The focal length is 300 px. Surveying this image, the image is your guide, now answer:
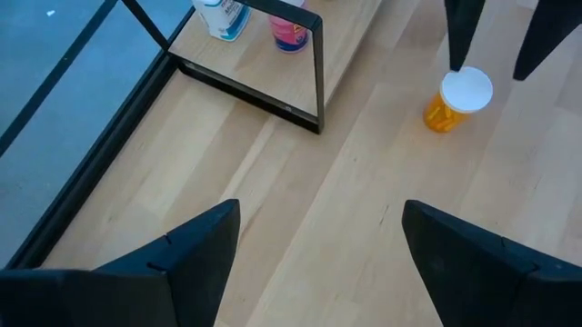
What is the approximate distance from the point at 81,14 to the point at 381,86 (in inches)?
63.88

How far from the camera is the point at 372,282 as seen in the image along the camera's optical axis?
0.973 feet

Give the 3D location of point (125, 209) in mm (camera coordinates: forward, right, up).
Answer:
(344, -197, -51)

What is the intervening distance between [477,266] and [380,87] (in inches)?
12.34

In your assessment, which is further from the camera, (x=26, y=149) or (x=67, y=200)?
(x=26, y=149)

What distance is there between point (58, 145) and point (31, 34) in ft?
1.943

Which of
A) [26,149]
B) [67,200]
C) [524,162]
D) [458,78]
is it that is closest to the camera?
[458,78]

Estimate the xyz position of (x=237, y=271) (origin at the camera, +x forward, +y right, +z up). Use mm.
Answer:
(313, -59, -112)

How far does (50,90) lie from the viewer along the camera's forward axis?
130.3 centimetres

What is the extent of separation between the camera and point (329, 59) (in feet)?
1.041

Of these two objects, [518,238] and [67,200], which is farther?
[67,200]

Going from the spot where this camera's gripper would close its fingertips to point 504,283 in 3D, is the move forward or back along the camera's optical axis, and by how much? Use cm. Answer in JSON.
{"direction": "back", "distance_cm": 4.8}

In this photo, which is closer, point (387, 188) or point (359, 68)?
point (387, 188)

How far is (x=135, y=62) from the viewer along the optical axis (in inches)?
51.80

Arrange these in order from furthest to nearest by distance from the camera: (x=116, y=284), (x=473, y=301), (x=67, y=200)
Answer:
(x=67, y=200) → (x=473, y=301) → (x=116, y=284)

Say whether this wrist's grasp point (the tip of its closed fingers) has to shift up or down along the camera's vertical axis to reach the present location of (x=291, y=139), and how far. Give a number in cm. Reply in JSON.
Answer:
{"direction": "up", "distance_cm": 5.0}

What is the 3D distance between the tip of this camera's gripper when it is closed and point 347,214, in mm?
216

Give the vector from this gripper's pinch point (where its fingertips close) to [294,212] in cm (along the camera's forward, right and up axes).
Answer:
(21.4, -0.9, -3.1)

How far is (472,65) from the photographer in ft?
1.144

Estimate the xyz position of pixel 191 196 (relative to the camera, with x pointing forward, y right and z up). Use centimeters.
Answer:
(34.0, -11.8, -3.5)

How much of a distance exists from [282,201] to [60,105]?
4.752 ft

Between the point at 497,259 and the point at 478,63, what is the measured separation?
366 millimetres

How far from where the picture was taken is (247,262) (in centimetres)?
31.4

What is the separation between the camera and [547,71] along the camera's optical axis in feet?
1.108

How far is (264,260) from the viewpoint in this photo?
12.33 inches

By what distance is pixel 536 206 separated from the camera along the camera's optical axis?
0.986 ft

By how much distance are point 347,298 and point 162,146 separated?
27.5 cm
